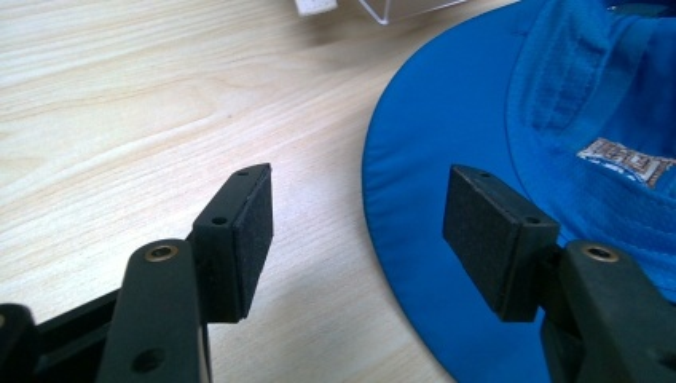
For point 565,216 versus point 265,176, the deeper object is point 565,216.
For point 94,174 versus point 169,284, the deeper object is point 94,174.
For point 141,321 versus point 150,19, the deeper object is point 150,19.
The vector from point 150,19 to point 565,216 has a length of 23.5cm.
